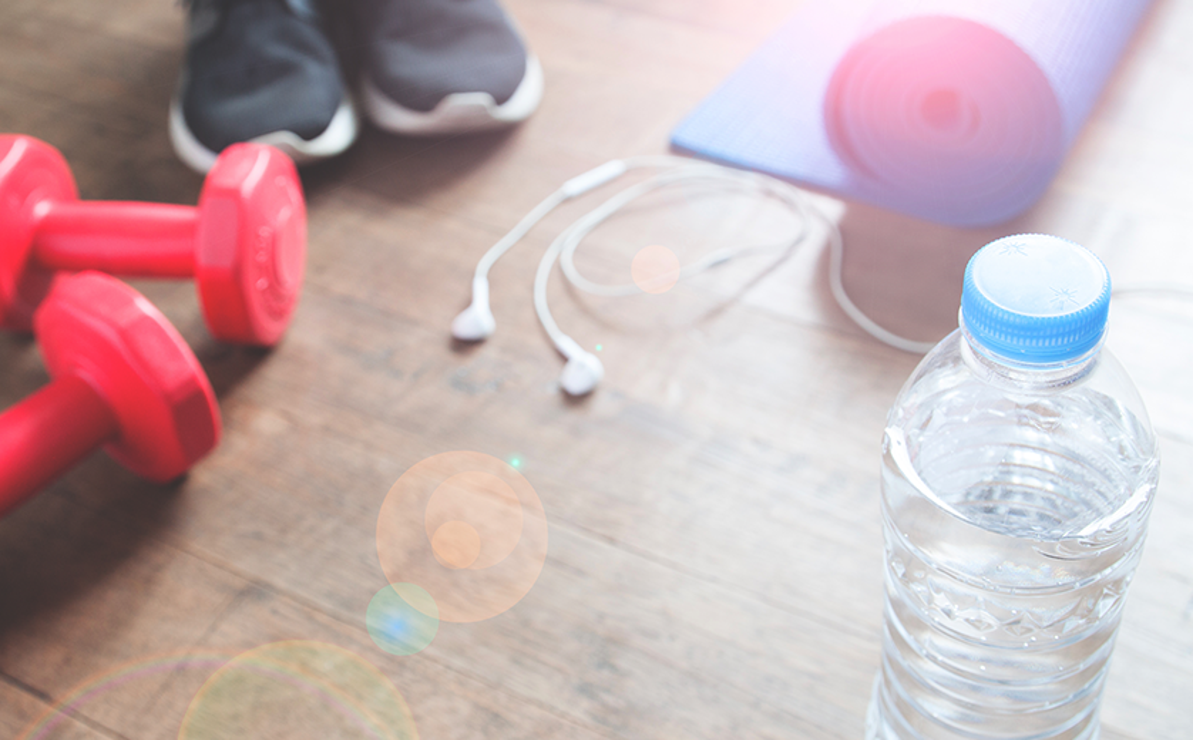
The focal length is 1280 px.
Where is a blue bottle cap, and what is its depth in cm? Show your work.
Location: (1035, 299)
Endpoints: (961, 291), (1109, 306)
Apparent size = √((1109 − 961)² + (306 − 291)²) = 149 px
Actual size ≈ 3.3 cm
Distance = focal length × actual size / apparent size = 1280 × 3.3 / 149 = 28.3 cm
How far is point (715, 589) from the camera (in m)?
0.386
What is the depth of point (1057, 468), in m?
0.349
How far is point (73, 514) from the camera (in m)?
0.416
